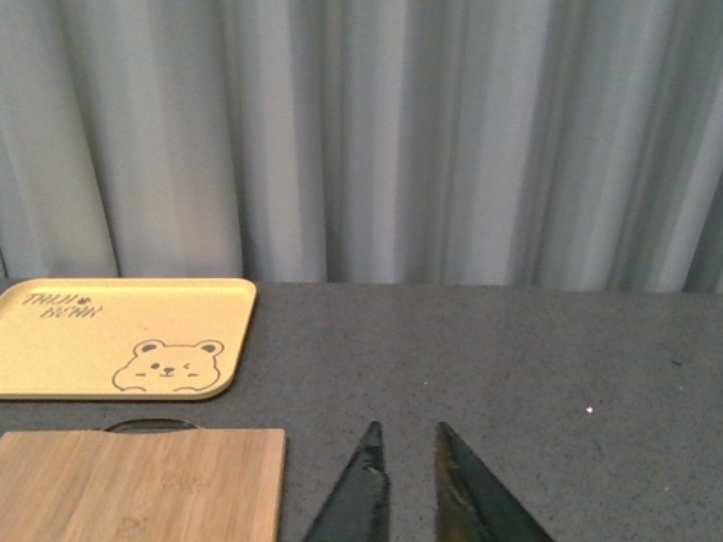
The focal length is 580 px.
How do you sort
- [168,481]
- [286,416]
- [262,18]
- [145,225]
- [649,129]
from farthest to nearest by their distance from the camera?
[145,225] → [649,129] → [262,18] → [286,416] → [168,481]

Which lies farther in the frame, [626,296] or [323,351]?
[626,296]

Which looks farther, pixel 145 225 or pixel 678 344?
pixel 145 225

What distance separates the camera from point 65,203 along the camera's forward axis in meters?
0.69

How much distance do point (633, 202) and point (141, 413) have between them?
2.017 ft

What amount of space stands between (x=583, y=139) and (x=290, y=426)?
18.83 inches

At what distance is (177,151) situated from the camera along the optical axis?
2.167ft

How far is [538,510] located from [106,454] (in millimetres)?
345

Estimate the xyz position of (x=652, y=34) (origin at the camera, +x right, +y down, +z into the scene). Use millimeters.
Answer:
(300, -243, 613)

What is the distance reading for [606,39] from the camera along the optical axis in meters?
0.64

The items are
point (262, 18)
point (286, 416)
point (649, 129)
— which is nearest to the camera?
point (286, 416)

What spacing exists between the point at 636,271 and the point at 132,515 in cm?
66.9

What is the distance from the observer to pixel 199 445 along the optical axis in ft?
1.52

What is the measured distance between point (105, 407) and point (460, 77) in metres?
0.52

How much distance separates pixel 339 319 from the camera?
26.61 inches

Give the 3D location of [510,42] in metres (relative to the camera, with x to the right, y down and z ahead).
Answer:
(0.158, -0.241, 0.629)

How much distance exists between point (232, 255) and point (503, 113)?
0.37 metres

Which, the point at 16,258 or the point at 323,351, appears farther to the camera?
the point at 16,258

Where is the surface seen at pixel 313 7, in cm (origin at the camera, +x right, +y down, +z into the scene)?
(-5.1, -27.8, 62.7)

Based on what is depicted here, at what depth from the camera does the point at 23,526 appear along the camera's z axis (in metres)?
0.39

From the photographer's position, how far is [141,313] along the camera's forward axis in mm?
678

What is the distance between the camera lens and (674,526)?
1.373 feet

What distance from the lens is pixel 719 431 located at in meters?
0.51
